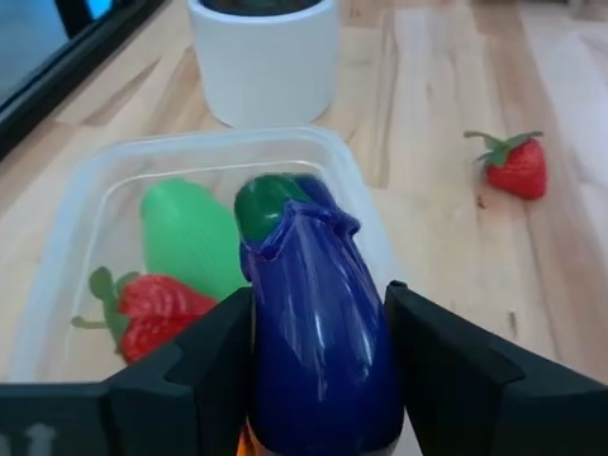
> Could you check which is nearer to the camera, the dark purple eggplant seen at (305, 265) or the strawberry seen at (155, 322)?
The dark purple eggplant.
> Which is closer to where the photo was taken from, the point at (82, 104) or the point at (318, 233)?
The point at (318, 233).
> Does the point at (158, 335) appear closer to the camera than the point at (210, 46) in this picture?
Yes.
> Check if the point at (208, 291) is closer to camera than the point at (107, 237).
Yes.
> Can you estimate how far the dark purple eggplant seen at (305, 265) is from the strawberry seen at (155, 322) (m)?
0.060 m.
> From this vantage point, how far off is the point at (152, 236) (m)?
0.162 m.
> what is distance between the point at (152, 236) and the point at (208, 291)
[m]
0.037 m.
